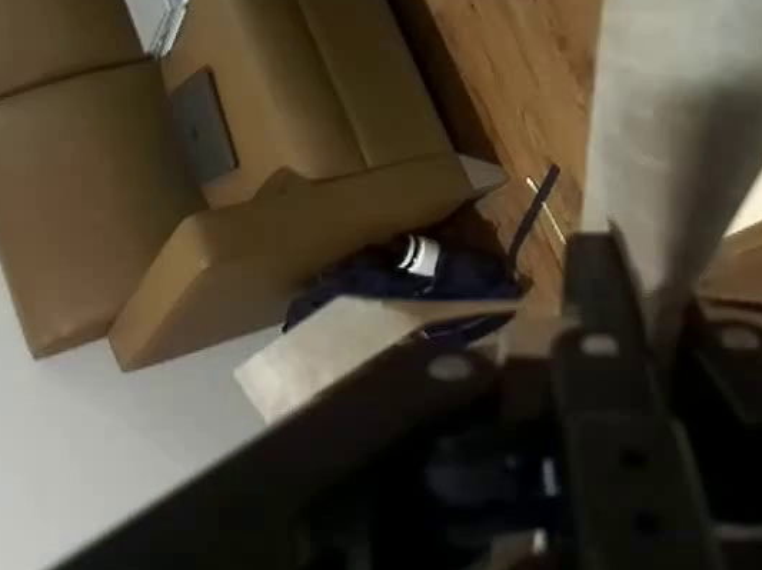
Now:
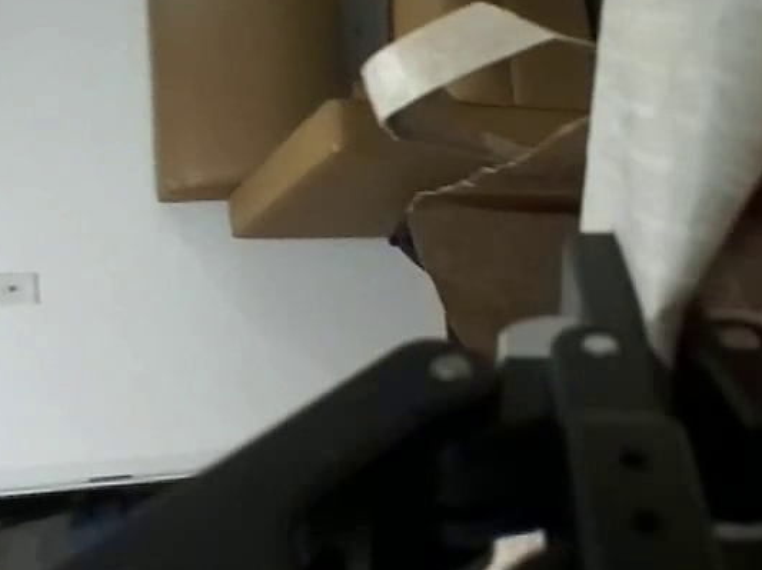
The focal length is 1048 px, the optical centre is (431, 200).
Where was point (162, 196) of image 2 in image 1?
[37, 353]
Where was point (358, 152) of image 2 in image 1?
[229, 261]
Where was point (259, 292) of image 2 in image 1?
[166, 420]
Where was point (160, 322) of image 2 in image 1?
[73, 483]
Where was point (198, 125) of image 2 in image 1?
[55, 272]
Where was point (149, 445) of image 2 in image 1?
out of view
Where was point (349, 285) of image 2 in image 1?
hidden
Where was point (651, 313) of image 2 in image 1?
on the gripper
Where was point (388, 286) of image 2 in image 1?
hidden
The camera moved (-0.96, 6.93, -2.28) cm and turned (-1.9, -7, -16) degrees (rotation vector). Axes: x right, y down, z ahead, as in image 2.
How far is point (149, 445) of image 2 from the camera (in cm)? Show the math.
In image 1: out of view, so can't triangulate
Estimated depth ≈ 255.2 cm
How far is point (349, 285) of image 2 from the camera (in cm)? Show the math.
In image 1: hidden, so can't triangulate
Estimated depth ≈ 287.9 cm
